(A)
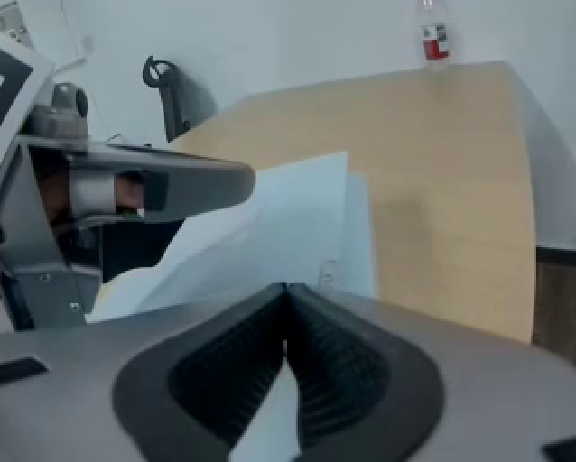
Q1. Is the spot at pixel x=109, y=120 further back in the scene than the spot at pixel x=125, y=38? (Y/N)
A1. Y

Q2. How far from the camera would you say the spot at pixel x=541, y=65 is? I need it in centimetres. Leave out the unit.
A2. 44.8

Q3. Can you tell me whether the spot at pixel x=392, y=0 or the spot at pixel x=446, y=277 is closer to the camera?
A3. spot at pixel x=446, y=277

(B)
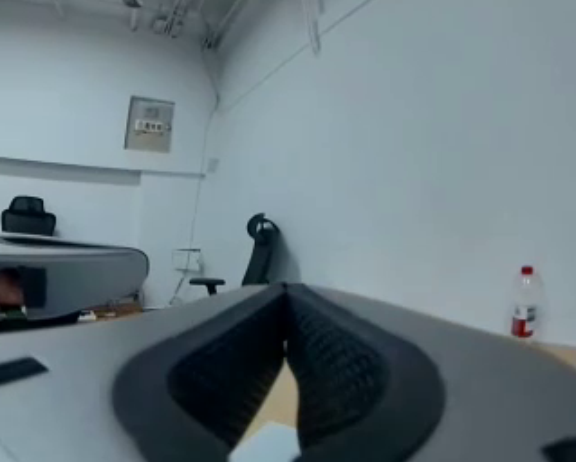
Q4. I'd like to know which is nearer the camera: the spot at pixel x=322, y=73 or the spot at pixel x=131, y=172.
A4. spot at pixel x=322, y=73

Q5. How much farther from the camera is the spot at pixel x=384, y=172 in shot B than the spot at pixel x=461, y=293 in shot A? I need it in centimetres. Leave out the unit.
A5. 84.8

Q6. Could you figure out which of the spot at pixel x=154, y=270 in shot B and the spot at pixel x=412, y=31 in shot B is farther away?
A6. spot at pixel x=154, y=270 in shot B

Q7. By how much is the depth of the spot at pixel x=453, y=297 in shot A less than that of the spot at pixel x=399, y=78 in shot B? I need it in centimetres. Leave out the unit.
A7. 70.8

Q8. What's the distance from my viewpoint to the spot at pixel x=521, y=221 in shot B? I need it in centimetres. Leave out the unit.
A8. 66.5

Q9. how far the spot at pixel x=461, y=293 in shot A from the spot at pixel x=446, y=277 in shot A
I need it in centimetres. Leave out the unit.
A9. 2.0

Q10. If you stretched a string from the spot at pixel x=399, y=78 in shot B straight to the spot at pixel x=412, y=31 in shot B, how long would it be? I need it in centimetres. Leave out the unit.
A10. 20.7

